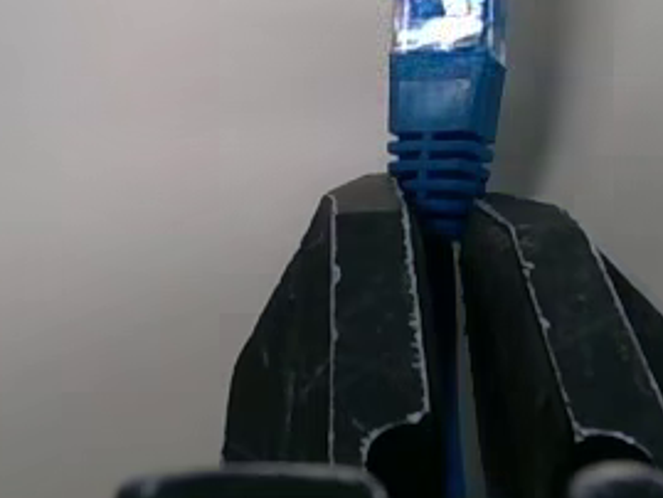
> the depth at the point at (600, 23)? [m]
It's about 0.114 meters away.
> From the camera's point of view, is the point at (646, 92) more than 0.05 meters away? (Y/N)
Y.
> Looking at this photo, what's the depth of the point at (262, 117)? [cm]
I'd say 12.1 centimeters.
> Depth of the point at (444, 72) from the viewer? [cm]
That's 10.4 centimeters.
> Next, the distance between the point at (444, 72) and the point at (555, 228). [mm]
Roughly 23 millimeters in a straight line.
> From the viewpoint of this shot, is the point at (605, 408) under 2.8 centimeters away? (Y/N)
N.
